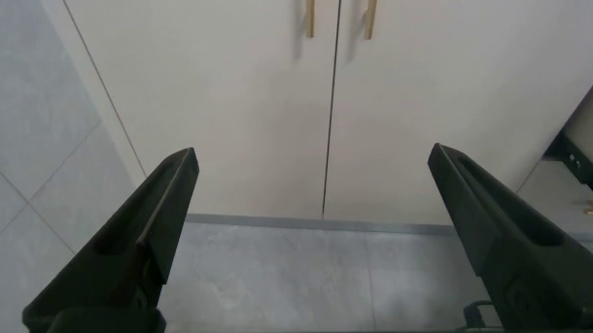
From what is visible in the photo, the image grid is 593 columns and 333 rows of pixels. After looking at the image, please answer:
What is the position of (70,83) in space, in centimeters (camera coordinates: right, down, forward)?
(-37.0, -13.7, 50.5)

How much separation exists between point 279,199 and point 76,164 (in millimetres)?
394

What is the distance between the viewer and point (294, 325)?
68.8 centimetres

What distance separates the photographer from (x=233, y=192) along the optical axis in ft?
2.324

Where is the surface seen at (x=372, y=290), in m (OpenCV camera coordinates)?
(0.178, 0.294, 0.744)

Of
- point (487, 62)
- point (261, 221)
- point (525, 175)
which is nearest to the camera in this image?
point (487, 62)

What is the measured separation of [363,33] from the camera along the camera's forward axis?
0.451m

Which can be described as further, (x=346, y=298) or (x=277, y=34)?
(x=346, y=298)

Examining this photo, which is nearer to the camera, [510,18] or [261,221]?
[510,18]

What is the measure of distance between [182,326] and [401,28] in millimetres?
713

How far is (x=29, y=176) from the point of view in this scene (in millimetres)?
444

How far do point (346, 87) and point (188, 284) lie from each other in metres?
0.582

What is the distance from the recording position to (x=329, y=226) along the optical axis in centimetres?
85.3

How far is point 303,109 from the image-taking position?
1.786 ft

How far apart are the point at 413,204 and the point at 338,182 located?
7.20 inches

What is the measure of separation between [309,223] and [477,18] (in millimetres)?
587

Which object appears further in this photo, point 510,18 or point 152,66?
point 152,66

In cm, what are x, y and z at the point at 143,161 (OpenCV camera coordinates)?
(-32.2, -1.1, 65.2)

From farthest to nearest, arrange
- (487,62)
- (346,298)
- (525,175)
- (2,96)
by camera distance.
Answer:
(346,298)
(525,175)
(487,62)
(2,96)

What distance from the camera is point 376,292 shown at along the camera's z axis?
2.428ft

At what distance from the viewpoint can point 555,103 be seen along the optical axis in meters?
0.515

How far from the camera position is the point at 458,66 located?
479 mm

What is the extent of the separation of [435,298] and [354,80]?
550 mm
